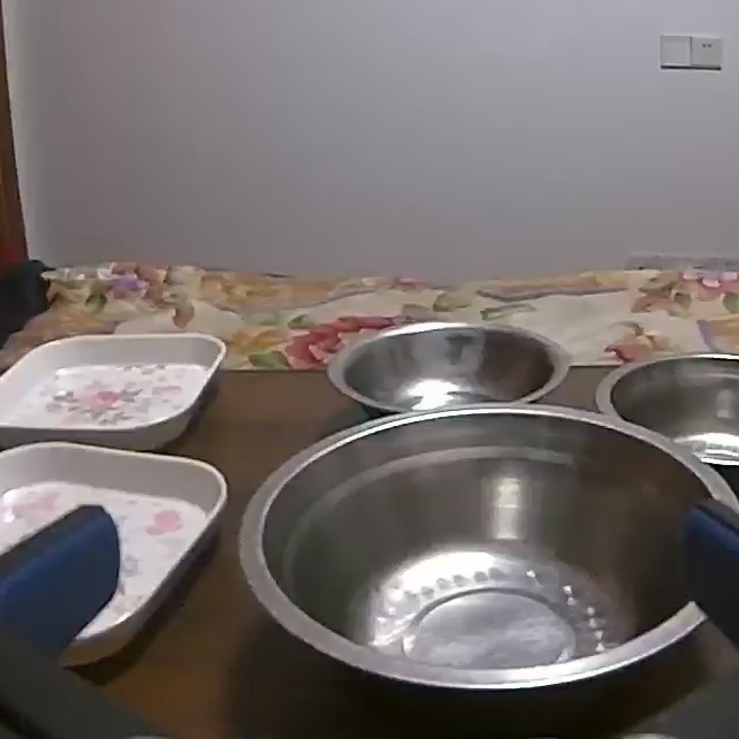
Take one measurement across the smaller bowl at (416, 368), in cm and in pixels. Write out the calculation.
True size ≈ 13.0 cm
Edges: (329, 374), (566, 355)
Size in the image = √((566 − 329)² + (374 − 355)²) = 238 px
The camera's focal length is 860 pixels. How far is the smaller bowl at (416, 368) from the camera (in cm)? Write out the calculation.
Distance from the camera = focal length × true size ÷ size in the image = 860 × 13.0 ÷ 238 = 47.0 cm
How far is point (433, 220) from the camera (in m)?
2.279
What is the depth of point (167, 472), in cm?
39.3
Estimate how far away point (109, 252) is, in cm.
241.1
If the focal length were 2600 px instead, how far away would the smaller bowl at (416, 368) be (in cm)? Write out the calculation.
Distance from the camera = focal length × true size ÷ size in the image = 2600 × 13.0 ÷ 238 = 142.0 cm
